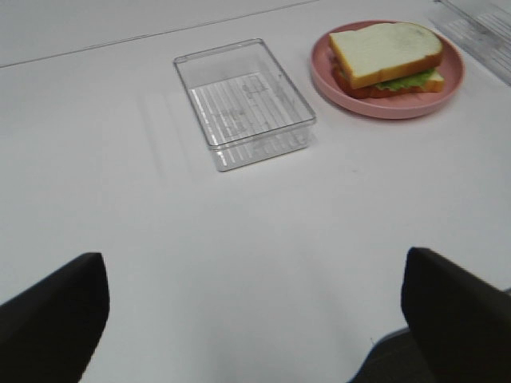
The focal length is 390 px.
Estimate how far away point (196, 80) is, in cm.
57.6
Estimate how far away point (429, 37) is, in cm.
54.3
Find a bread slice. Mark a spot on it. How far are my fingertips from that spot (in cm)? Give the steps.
Where the fingertips would meet: pixel (253, 277), depth ≈ 12.1 cm
Bread slice: pixel (380, 52), depth ≈ 52.7 cm
Ahead = object depth - fingertip depth = 52.7 - 12.1 = 40.6 cm
Right of the fingertips ≈ 16.8 cm
Down from the fingertips ≈ -19.4 cm
Straight-line distance = √(ahead² + right² + down²) = √(40.6² + 16.8² + (-19.4)²) = 48.0 cm
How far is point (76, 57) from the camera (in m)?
0.644
